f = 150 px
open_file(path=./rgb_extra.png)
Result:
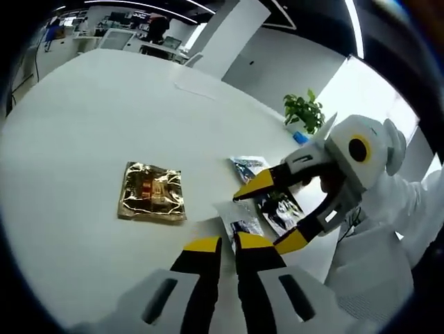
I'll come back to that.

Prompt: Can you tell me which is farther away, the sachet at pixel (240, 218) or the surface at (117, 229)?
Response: It would be the sachet at pixel (240, 218).

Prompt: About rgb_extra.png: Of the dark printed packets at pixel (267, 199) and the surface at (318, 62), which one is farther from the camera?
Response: I'd go with the surface at (318, 62).

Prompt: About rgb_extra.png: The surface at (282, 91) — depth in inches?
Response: Its depth is about 95.8 inches.

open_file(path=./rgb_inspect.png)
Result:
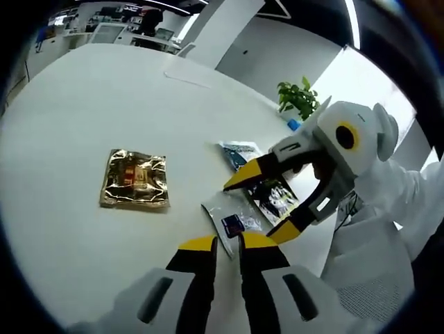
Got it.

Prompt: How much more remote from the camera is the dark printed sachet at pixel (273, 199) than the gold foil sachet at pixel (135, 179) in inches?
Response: The dark printed sachet at pixel (273, 199) is 3.8 inches farther back.

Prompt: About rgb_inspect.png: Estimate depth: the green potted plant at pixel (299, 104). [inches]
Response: Around 33.2 inches.

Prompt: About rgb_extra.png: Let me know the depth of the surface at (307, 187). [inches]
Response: The camera is 14.9 inches from the surface at (307, 187).

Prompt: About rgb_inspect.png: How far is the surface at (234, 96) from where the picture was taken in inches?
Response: Approximately 22.2 inches.

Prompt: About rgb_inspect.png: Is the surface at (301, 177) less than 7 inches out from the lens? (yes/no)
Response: No

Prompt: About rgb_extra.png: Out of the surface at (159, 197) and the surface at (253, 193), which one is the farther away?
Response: The surface at (253, 193) lies farther out.

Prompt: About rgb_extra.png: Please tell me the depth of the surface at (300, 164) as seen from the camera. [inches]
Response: I'd estimate 5.9 inches.

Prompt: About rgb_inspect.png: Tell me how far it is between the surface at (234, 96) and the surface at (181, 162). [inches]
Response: ~19.5 inches

